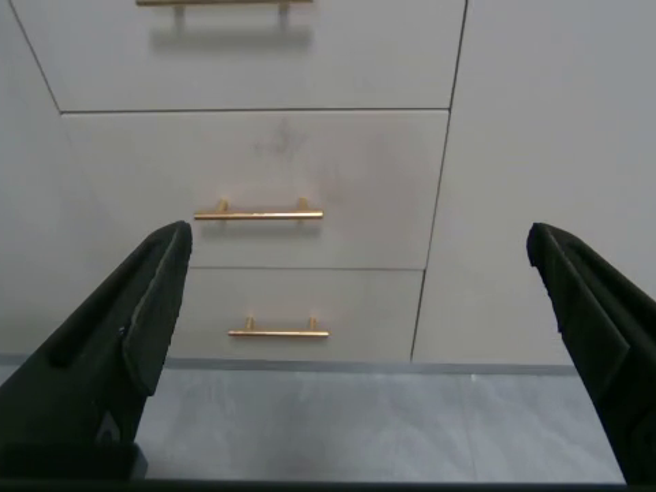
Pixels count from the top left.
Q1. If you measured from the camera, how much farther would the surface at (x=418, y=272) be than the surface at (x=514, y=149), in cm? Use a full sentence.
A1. How much farther the surface at (x=418, y=272) is than the surface at (x=514, y=149) from the camera: 14.4 centimetres.

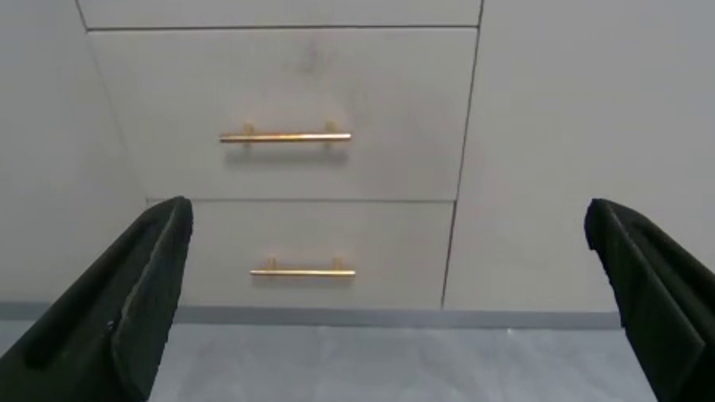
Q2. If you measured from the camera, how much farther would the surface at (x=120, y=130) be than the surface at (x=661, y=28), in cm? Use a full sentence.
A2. How much farther the surface at (x=120, y=130) is than the surface at (x=661, y=28) from the camera: 10.8 centimetres.

